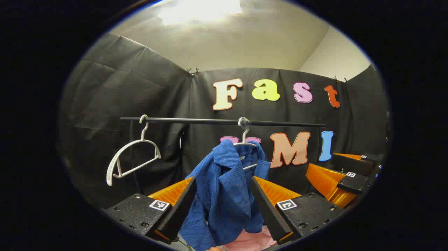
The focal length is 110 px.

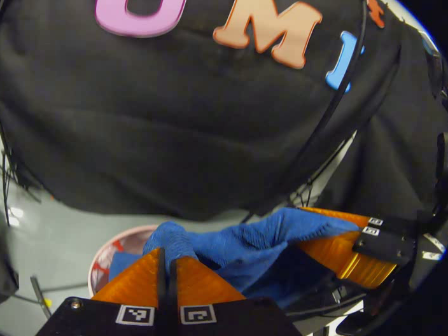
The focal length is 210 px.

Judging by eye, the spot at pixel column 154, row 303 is 6.9 cm from the camera.
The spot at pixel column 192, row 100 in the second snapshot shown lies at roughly 56.0 cm from the camera.
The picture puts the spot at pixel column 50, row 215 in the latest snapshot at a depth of 69.5 cm.
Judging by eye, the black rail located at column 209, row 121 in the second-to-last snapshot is 32.2 cm from the camera.
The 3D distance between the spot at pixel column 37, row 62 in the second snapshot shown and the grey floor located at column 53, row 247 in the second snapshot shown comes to 85.9 cm.
